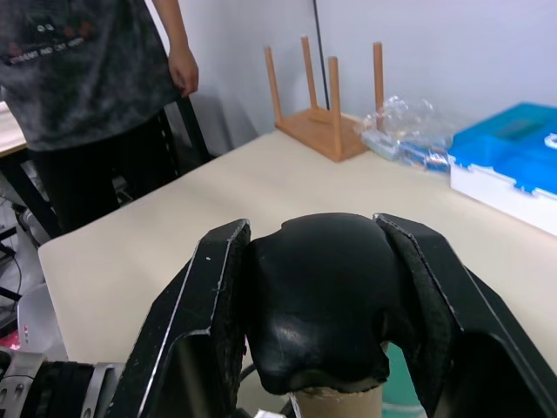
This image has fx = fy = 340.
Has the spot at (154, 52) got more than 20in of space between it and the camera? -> Yes
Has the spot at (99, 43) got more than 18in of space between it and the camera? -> Yes
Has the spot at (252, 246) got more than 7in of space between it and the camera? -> No
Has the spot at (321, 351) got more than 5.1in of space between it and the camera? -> No
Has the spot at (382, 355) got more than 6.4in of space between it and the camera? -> No
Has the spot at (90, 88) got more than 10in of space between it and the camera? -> Yes
